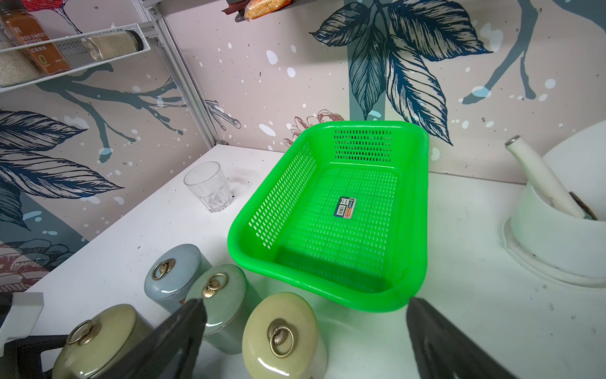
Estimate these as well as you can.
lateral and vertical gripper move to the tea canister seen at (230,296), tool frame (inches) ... left 3.5; down 5.2
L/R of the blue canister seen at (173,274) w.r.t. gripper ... left
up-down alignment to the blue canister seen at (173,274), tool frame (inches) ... down 5.5
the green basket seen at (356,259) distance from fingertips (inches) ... 10.8
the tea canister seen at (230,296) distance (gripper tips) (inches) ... 7.6
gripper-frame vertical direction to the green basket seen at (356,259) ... down
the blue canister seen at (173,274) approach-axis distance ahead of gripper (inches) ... 5.7
